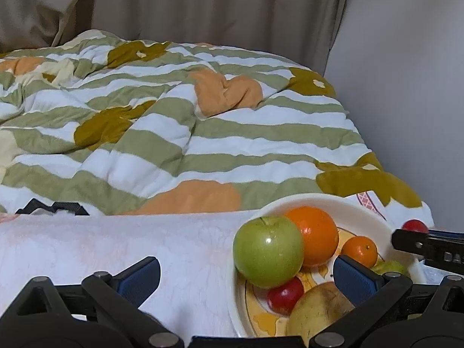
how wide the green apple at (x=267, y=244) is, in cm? 5.2 cm
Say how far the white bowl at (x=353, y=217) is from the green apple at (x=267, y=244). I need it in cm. 13.7 cm
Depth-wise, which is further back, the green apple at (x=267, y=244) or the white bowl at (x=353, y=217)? The white bowl
